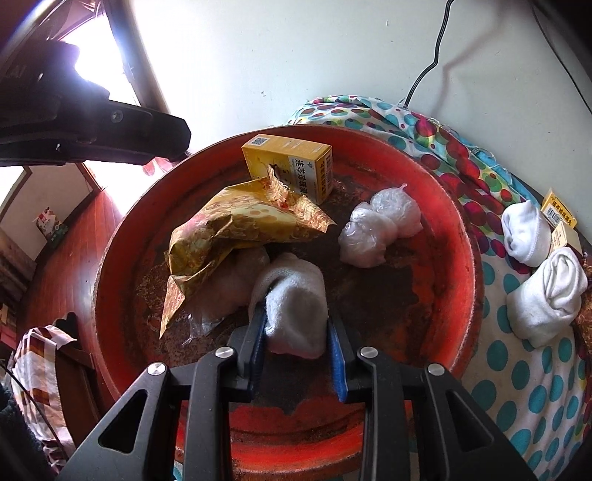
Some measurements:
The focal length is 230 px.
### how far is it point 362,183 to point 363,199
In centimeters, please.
Somewhere around 2.6 cm.

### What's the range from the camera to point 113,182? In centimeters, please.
Looks like 200.4 cm.

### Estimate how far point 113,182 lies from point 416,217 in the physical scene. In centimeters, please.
Around 303.3 cm.

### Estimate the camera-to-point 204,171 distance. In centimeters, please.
Estimated at 26.0 cm.

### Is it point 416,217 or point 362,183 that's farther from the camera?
Point 362,183 is the more distant one.

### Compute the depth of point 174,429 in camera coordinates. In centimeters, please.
4.9 cm from the camera.

